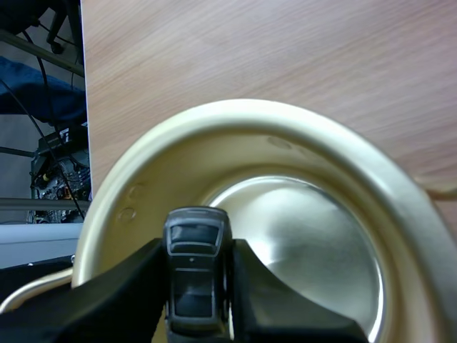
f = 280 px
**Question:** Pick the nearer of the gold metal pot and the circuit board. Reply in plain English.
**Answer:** From the camera's viewpoint, the closer of the gold metal pot and the circuit board is the gold metal pot.

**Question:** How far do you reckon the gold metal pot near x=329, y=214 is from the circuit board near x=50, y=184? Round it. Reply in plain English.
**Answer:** From the gold metal pot near x=329, y=214 to the circuit board near x=50, y=184 it is 124 centimetres.

